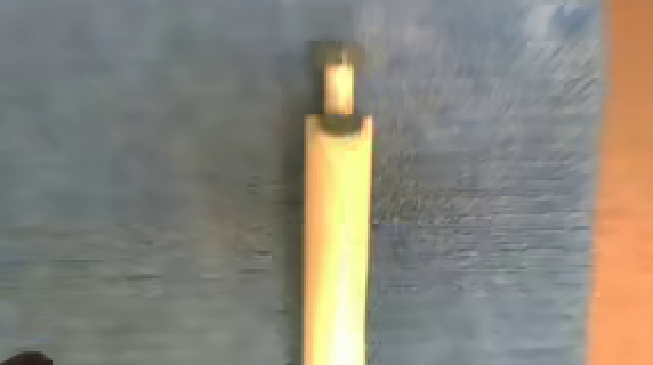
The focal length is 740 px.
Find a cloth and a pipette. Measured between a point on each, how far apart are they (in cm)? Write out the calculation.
Cloth: at (53, 215), depth ≈ 29.8 cm
Pipette: at (336, 261), depth ≈ 29.4 cm
Offset across the image ≈ 11.6 cm
Depth offset = 29.8 − 29.4 = 0.4 cm
Straight-line distance = √(offset across the image² + depth offset²) = √(11.6² + 0.4²) = 11.6 cm
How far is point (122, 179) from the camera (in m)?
0.299
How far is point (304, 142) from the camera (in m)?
0.301
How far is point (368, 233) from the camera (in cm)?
30.3
